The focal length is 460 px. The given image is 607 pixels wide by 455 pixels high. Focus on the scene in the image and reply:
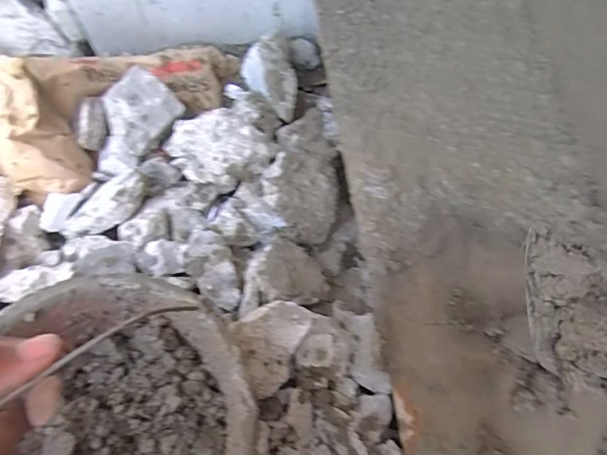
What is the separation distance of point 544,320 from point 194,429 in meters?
0.301

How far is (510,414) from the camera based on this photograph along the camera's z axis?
582 mm

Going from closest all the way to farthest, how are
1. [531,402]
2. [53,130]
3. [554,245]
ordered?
1. [554,245]
2. [531,402]
3. [53,130]

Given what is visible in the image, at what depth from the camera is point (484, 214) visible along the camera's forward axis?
0.649 meters

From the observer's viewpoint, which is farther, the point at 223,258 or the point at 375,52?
the point at 375,52

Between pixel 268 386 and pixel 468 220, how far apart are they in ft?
1.145

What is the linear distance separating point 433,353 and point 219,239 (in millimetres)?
321

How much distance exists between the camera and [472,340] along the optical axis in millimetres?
600

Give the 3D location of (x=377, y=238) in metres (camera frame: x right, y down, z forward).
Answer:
(0.097, 0.014, 0.618)

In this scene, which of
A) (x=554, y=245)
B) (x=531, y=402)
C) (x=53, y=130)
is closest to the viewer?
(x=554, y=245)

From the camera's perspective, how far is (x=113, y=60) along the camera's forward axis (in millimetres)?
833

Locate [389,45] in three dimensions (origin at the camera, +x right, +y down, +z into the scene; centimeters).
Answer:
(13.3, -28.4, 73.1)

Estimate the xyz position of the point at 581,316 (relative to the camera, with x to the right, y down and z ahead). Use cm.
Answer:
(21.1, 6.8, 36.7)

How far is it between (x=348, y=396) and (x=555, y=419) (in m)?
0.253

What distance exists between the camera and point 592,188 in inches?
25.97

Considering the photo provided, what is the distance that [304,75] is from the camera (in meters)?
0.982

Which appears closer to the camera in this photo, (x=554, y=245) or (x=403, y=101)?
(x=554, y=245)

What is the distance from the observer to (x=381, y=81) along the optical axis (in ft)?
2.335

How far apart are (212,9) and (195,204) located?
0.411m

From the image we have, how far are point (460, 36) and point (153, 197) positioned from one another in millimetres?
550

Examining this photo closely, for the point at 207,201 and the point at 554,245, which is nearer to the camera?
the point at 554,245

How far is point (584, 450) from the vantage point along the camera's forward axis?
0.585m

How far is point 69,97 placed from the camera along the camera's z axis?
0.711 meters
